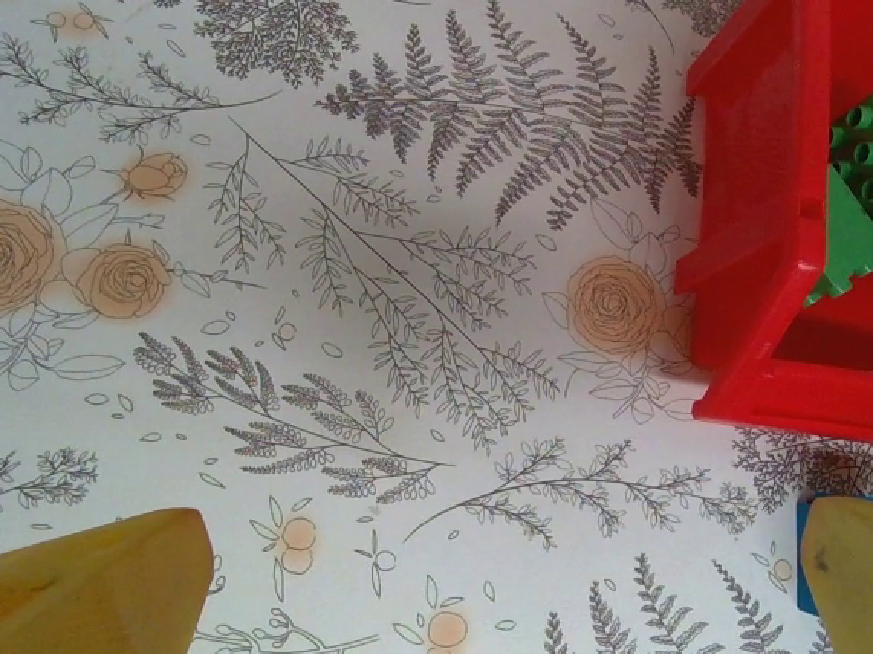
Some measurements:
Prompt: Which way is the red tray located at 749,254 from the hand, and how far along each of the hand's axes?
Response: 8 cm to the right / 1 cm up / 10 cm forward

